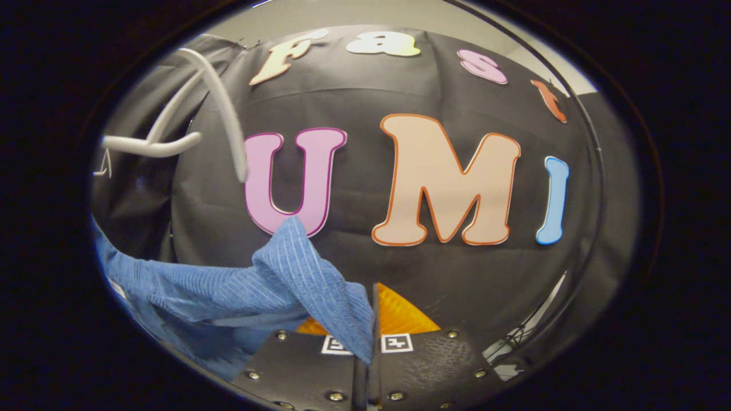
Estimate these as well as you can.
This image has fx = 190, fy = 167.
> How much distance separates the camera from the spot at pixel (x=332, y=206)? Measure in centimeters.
About 36.4 centimeters.
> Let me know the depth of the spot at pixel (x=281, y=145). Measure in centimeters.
It's roughly 36.2 centimeters from the lens.
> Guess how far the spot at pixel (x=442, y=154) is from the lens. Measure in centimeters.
Somewhere near 32.6 centimeters.
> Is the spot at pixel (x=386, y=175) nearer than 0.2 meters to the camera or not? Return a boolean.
False
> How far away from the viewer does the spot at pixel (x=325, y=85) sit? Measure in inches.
Estimated at 13.6 inches.
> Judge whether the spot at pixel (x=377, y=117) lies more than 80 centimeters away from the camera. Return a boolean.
False
